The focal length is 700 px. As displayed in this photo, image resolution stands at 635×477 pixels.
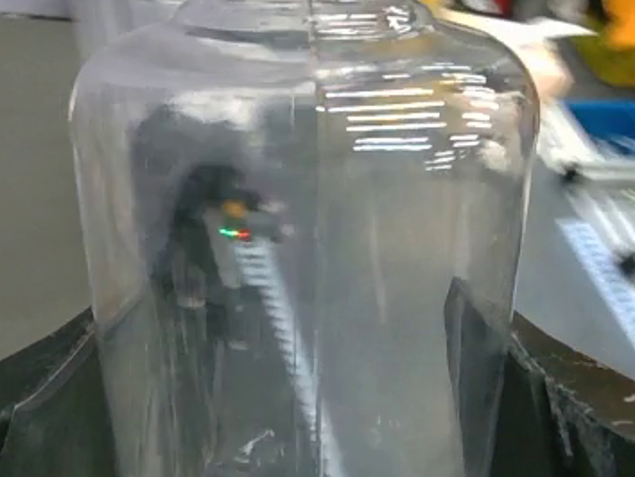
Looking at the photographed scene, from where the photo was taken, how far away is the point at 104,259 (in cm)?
8.8

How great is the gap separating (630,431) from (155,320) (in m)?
0.054

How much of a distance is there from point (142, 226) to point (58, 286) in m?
0.459

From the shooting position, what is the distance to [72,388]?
0.095 m

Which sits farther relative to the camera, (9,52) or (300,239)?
(9,52)

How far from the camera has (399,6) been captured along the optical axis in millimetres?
85

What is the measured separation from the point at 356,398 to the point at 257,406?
0.48 inches

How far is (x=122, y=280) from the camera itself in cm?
8.7

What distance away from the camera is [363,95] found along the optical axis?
0.251 ft

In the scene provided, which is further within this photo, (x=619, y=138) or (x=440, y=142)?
(x=619, y=138)

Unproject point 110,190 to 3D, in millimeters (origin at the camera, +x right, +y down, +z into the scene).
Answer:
(-25, -6, 83)

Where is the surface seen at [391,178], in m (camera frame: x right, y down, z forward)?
(0.008, -0.007, 0.077)

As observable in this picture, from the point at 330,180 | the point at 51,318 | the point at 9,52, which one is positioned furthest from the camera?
the point at 9,52

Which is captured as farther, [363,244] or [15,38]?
[15,38]

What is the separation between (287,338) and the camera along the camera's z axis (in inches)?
3.29

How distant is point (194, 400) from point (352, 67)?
0.046m

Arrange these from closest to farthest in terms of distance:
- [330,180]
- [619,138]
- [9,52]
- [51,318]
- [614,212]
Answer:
[330,180] → [51,318] → [9,52] → [614,212] → [619,138]

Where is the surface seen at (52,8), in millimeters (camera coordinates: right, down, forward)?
(-285, -248, 733)

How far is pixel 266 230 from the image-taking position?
0.078 meters

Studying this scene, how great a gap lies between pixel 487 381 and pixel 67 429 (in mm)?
57

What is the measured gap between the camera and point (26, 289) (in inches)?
19.57

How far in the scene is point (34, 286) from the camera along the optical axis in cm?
50.0

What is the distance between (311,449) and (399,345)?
1.8 cm
